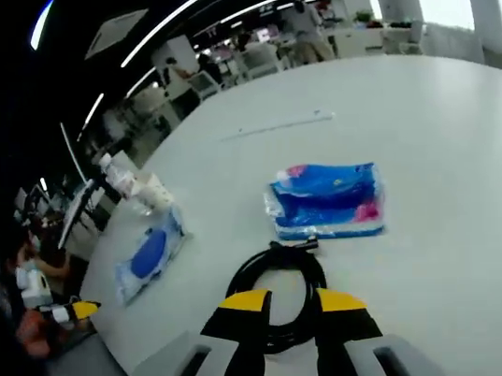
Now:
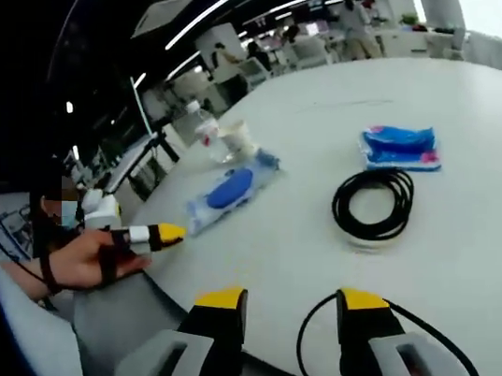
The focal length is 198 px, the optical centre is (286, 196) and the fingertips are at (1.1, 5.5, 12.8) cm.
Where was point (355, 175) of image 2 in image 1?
[257, 255]
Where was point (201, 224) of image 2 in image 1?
[126, 295]
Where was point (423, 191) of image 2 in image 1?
[353, 272]
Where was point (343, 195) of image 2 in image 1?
[242, 284]
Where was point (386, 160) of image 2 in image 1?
[304, 222]
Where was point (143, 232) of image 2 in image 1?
[63, 313]
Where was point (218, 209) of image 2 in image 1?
[139, 278]
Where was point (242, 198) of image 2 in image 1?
[155, 271]
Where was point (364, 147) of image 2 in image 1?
[272, 206]
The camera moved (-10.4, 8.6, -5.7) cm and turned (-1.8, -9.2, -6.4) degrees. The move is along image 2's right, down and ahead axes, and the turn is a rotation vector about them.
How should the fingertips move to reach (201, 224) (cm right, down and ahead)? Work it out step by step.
In image 1: (126, 295)
Lens distortion: too large to triangulate
Depth ≈ 33.8 cm
Right of the camera ≈ -15.7 cm
Down from the camera ≈ 5.1 cm
From the fingertips = (right, down, depth) - fingertips = (-15.7, 5.1, 33.8) - (1.1, 5.5, 12.8) = (-16.8, -0.4, 21.0) cm
Would closing now pinch that exact spot? no
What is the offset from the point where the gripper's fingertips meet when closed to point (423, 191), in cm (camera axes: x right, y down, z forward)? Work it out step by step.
In image 1: (353, 272)
Lens distortion: too large to triangulate
Depth ≈ 22.5 cm
Right of the camera ≈ 18.8 cm
Down from the camera ≈ -0.7 cm
From the fingertips = (right, down, depth) - fingertips = (18.8, -0.7, 22.5) - (1.1, 5.5, 12.8) = (17.7, -6.2, 9.7) cm
Would closing now pinch that exact spot? no
